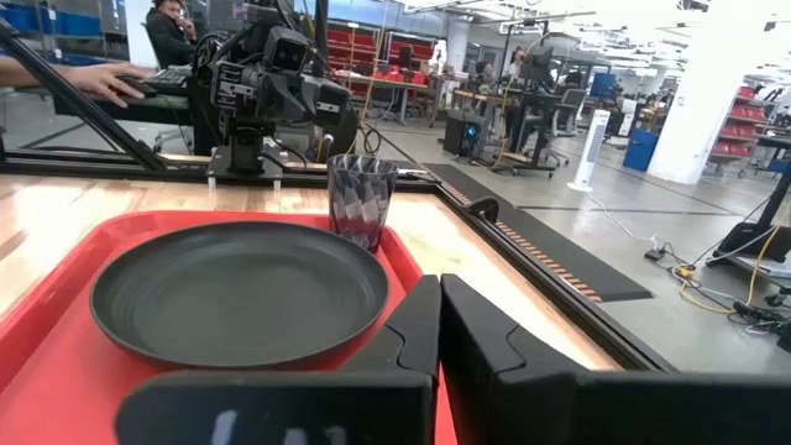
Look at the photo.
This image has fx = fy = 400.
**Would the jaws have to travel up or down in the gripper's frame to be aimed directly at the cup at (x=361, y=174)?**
For pointing at the cup at (x=361, y=174), the required vertical shift in the gripper frame is down.

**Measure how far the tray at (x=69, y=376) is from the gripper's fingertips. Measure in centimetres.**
The tray at (x=69, y=376) is 31.0 cm away.

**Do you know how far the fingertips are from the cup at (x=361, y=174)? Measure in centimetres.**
Around 37.9 cm, I'd say.

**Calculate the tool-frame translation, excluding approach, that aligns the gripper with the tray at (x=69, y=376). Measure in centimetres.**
Shift 24.4 cm to the left and 14.2 cm down.

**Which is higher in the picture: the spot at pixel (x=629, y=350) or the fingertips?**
The fingertips are higher in the picture.

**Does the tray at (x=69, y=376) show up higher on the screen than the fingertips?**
No.

